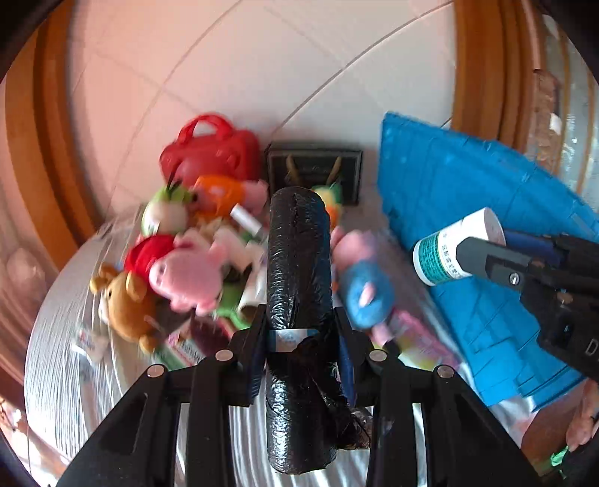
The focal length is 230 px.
Is pixel x=447, y=375 out past 39 millimeters from the camera?
Yes.
What is the Euclidean distance between pixel x=407, y=165 and pixel x=447, y=375?
399 millimeters.
How far away from the viewer does pixel x=443, y=202 sit?
286 millimeters.
From where the camera sits, does pixel x=197, y=347 lie nearer than pixel x=249, y=99?
Yes.
Guess how far pixel x=176, y=217 is from the lens.
388 millimeters.
Does the camera see pixel x=407, y=165 from a shorter distance than pixel x=134, y=207?
Yes.
